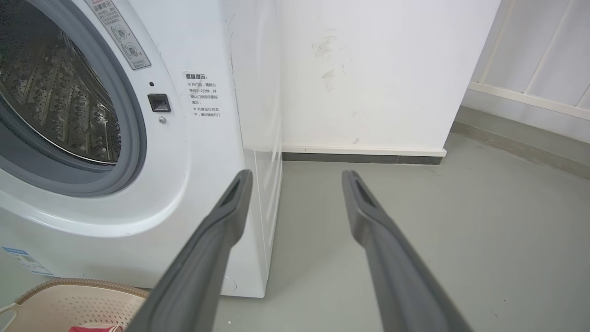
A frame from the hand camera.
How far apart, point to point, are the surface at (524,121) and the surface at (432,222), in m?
1.029 meters
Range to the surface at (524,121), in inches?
46.8 inches
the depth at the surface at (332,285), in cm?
56.8 centimeters
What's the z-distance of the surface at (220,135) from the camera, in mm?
273 millimeters
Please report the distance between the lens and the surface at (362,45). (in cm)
74.3 centimeters
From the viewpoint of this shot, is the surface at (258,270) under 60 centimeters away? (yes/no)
Yes
